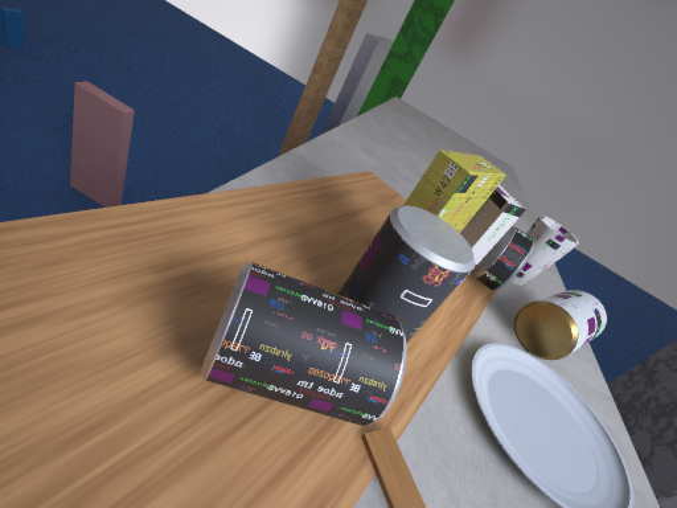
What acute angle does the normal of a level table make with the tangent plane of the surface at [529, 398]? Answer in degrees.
90°.
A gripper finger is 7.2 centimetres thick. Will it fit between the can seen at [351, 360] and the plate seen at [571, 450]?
Yes.
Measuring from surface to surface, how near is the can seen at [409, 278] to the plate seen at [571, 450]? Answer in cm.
6.6 centimetres.
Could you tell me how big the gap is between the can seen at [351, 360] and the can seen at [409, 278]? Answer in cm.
0.7 centimetres.
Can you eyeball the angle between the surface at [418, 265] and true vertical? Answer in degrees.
0°.
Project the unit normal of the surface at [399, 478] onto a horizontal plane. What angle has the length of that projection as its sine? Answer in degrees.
0°.
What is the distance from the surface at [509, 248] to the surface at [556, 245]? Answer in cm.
10.3 centimetres.
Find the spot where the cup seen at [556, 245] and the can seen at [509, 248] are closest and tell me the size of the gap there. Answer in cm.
2.4 centimetres.
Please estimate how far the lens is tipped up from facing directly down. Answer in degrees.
58°.
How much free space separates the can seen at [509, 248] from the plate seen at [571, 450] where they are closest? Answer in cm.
9.2 centimetres.
